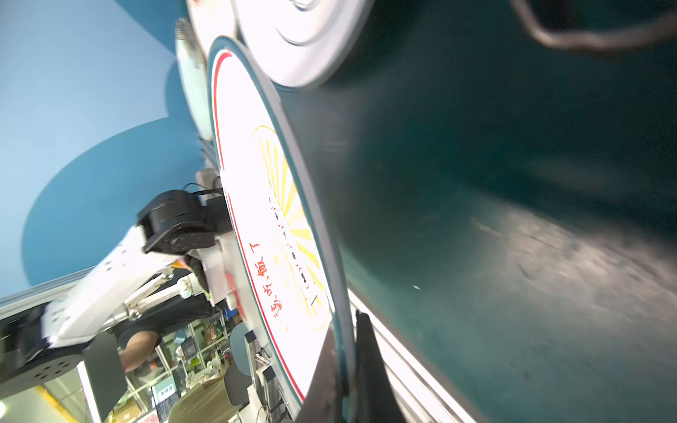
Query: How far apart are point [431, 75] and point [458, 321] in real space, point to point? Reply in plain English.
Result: The estimated distance from point [458, 321] to point [431, 75] is 0.147 meters.
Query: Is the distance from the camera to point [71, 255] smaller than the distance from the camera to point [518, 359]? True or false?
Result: false
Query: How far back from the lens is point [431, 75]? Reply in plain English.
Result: In this image, the depth of point [431, 75] is roughly 0.133 meters.
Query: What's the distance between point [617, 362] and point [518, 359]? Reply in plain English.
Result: Point [617, 362] and point [518, 359] sit about 0.042 meters from each other.
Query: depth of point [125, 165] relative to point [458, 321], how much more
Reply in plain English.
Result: The additional distance from the camera to point [125, 165], beyond point [458, 321], is 0.398 meters.
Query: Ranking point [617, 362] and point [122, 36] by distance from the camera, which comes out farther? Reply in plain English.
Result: Comparing how far point [617, 362] and point [122, 36] are from the camera, the farther is point [122, 36].
